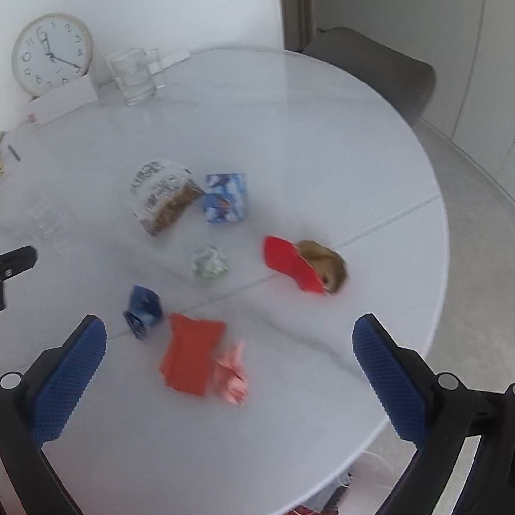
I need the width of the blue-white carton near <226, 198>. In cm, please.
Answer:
Roughly 5.2 centimetres
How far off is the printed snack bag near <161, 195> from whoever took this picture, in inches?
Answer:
Roughly 15.0 inches
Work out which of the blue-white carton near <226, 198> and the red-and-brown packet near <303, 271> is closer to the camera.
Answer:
The red-and-brown packet
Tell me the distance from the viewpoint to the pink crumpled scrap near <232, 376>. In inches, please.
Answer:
Roughly 9.7 inches
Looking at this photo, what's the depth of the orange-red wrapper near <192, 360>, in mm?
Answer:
Roughly 262 millimetres
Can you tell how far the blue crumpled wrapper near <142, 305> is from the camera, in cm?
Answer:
Roughly 29.6 centimetres
